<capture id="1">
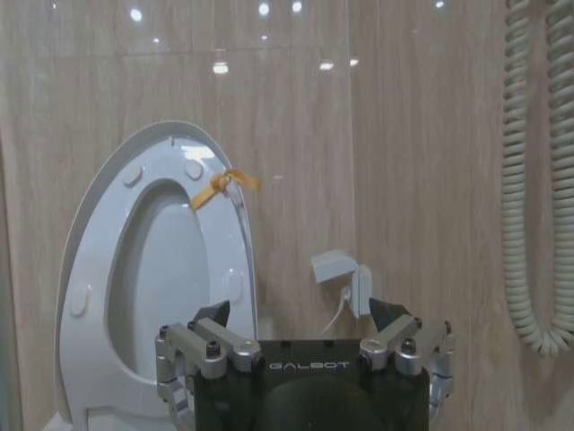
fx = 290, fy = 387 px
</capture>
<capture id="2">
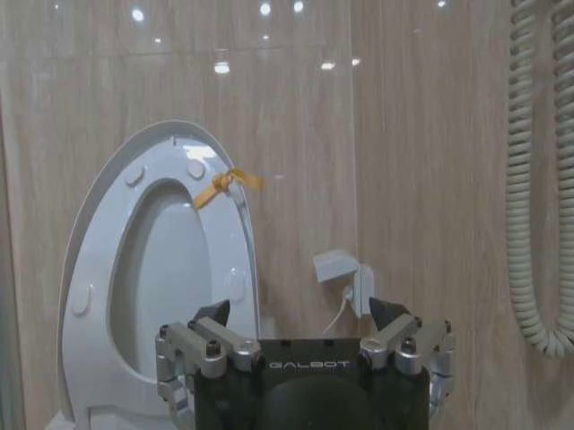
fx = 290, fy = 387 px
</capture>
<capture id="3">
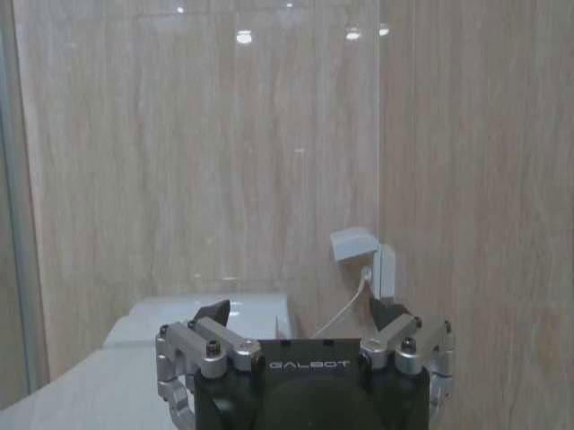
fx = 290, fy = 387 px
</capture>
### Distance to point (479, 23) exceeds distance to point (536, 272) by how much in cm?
9.4 cm

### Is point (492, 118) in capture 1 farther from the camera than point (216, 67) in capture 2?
no

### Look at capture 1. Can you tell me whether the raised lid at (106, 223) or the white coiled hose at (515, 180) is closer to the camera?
the white coiled hose

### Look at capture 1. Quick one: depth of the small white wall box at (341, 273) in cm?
77.8 cm

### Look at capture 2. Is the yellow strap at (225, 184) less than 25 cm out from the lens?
no

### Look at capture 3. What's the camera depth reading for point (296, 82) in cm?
83.1 cm

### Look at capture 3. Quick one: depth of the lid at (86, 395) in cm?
51.4 cm

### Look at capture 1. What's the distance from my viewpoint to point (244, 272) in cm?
55.8 cm

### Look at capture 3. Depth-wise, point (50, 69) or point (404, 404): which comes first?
point (404, 404)

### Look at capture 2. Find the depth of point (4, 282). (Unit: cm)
85.7 cm

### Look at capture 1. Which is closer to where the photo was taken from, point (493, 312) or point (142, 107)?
point (493, 312)

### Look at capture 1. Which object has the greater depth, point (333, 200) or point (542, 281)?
point (333, 200)

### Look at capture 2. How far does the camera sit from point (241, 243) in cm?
57.0 cm

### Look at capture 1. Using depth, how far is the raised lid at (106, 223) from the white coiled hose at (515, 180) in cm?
65.6 cm

